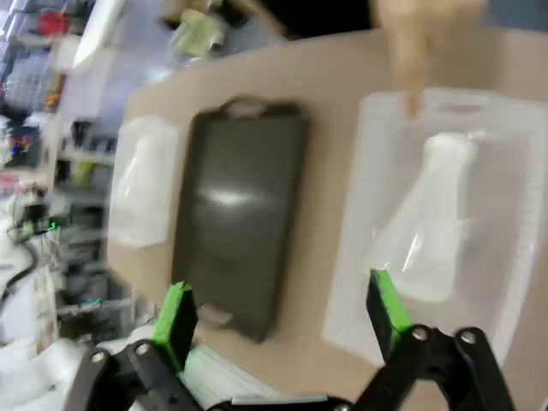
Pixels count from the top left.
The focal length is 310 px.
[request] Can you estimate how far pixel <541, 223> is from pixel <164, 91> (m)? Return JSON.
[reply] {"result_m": 0.849}
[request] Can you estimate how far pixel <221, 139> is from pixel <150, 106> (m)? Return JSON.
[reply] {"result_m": 0.366}
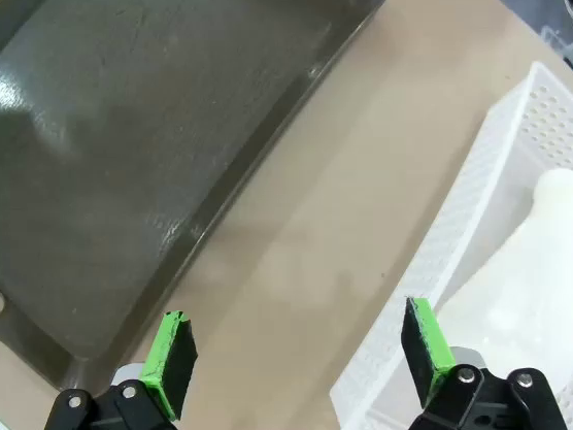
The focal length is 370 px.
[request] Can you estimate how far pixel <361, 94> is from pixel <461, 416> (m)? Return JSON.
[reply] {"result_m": 0.244}
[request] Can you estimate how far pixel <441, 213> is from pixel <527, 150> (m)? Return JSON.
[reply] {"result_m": 0.124}
